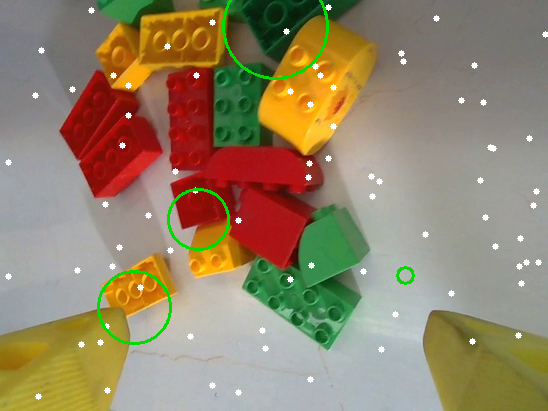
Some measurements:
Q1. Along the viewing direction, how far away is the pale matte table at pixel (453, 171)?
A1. about 0.170 metres

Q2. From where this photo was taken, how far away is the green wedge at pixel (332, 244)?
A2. about 0.168 metres

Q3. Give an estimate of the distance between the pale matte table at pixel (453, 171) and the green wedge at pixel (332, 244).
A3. about 0.072 metres

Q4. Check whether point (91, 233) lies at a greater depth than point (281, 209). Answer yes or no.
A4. yes

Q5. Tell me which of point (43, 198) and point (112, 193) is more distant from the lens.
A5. point (43, 198)

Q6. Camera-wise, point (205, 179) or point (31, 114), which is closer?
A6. point (205, 179)

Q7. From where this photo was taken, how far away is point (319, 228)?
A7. about 0.170 metres

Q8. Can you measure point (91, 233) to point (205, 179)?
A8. about 0.152 metres

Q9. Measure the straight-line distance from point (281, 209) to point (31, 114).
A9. about 0.286 metres

